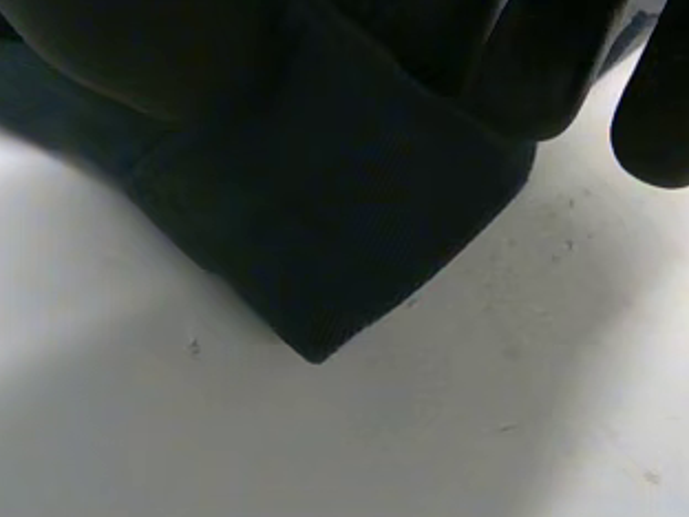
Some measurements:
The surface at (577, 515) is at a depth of 5.3 in.
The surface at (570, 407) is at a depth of 5.6 in.
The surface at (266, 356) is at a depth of 5.2 in.
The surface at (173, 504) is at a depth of 4.6 in.
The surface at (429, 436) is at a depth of 5.2 in.
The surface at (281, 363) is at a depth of 5.2 in.
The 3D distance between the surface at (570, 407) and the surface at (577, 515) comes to 0.7 in.
